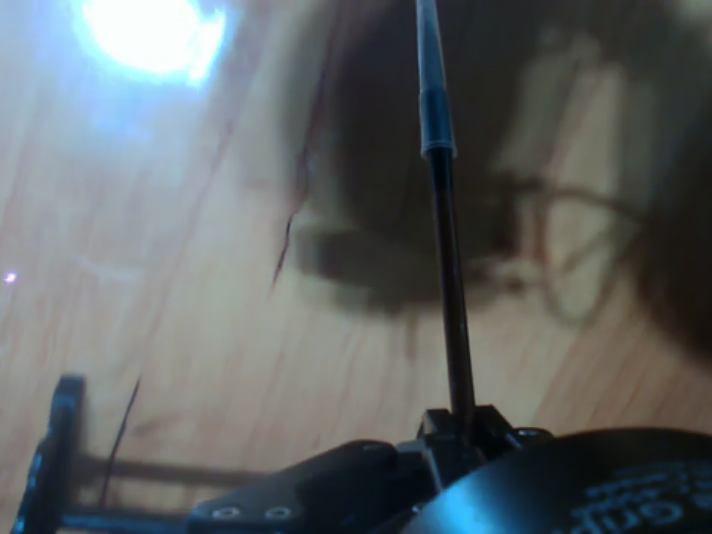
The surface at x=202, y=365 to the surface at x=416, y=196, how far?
0.18 metres
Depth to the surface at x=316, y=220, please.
0.42 metres
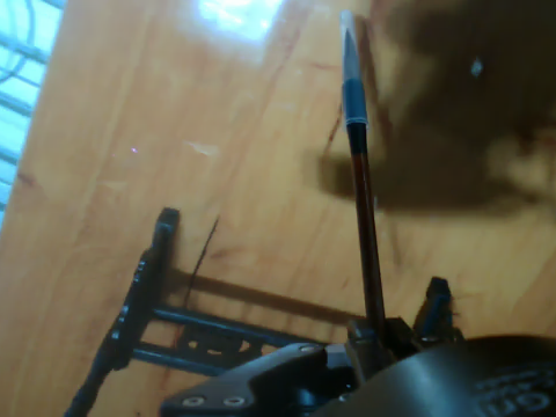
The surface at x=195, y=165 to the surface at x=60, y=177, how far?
0.11 metres
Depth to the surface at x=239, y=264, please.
0.47 metres
